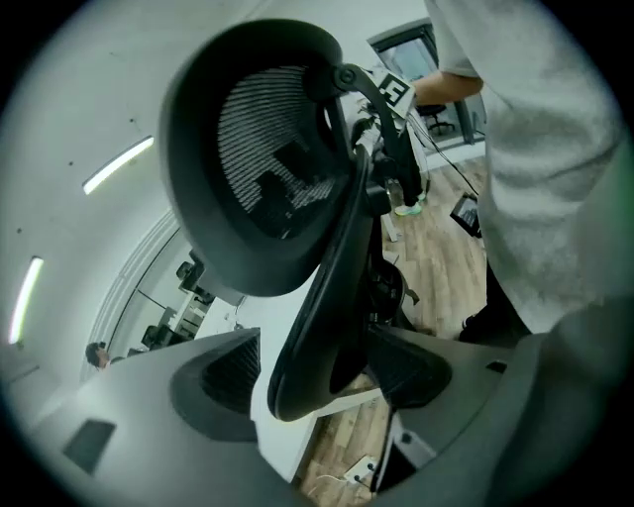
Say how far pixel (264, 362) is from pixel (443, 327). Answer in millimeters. roughly 1013 millimeters
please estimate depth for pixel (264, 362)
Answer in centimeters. roughly 42.4 centimeters
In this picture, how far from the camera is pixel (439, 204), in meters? roughly 1.181 meters
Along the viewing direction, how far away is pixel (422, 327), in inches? roughly 31.6 inches
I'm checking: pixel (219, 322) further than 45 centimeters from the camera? yes
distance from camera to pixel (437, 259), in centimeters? roughly 96.1 centimeters
